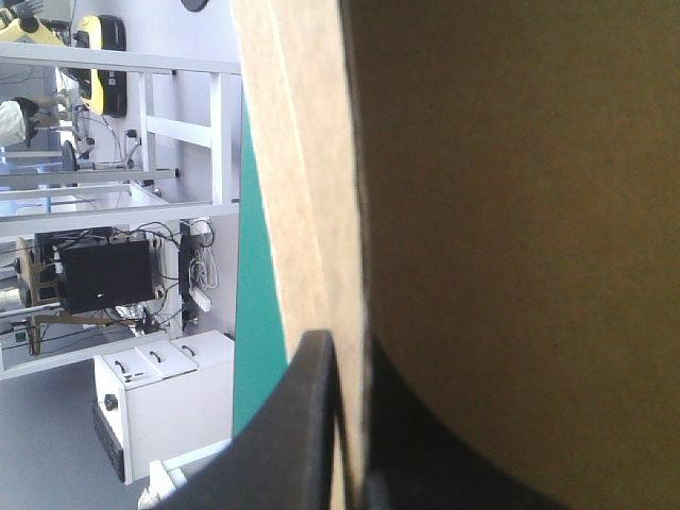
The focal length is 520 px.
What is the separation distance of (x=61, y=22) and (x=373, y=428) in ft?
14.493

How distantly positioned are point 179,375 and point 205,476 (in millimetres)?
1993

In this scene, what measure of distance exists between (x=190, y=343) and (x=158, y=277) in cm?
50.2

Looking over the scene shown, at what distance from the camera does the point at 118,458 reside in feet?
6.109

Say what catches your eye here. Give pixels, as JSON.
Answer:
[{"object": "board", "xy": [510, 213]}]

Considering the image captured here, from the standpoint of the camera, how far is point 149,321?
2.699 metres

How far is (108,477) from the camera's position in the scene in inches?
89.73

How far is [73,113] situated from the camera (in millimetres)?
3806

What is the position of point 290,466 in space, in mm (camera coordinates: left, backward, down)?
(6, -67, 30)

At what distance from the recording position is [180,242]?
8.157 ft

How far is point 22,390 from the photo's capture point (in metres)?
2.686

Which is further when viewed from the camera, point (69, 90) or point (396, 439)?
point (69, 90)

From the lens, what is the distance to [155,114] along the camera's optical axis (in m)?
2.846

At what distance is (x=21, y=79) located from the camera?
3705 mm

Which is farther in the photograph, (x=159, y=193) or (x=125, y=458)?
(x=159, y=193)

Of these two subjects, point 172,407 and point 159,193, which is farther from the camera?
point 159,193

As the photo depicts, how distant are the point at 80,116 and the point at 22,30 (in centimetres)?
85.8

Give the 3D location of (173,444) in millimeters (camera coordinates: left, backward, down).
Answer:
(591, -1934, 789)
